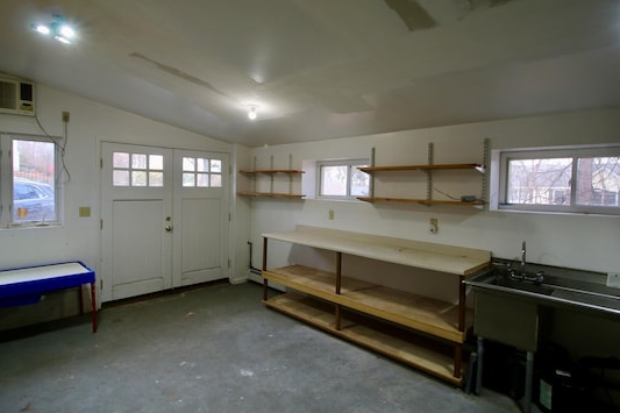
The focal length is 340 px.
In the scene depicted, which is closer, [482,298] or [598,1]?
[598,1]

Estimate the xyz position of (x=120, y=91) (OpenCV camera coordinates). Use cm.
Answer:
(-189, -115, 326)

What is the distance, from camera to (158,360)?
2.74m

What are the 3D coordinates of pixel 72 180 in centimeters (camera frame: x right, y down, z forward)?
(-255, -28, 349)

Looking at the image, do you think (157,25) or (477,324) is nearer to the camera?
(157,25)

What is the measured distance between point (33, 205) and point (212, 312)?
2.16 meters

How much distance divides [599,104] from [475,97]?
743 millimetres

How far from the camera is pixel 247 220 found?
5055 mm

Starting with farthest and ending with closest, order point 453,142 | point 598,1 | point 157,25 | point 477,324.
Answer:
point 453,142, point 477,324, point 157,25, point 598,1

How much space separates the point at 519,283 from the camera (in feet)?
8.66

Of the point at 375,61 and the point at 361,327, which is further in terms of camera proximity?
the point at 361,327

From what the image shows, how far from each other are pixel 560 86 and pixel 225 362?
3114mm

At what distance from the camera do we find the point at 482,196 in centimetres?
290

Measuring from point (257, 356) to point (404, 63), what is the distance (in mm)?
2533

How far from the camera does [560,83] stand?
2201mm

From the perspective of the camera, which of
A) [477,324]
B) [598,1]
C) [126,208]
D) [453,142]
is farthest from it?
[126,208]

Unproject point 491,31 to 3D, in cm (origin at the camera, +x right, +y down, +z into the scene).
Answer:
(93, -90, 179)

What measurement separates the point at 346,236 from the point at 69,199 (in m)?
3.03

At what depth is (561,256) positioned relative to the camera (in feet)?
8.42

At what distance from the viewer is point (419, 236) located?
10.8 ft

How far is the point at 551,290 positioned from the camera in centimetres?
250

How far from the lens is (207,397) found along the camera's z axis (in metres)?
2.29

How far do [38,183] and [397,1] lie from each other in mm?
3689
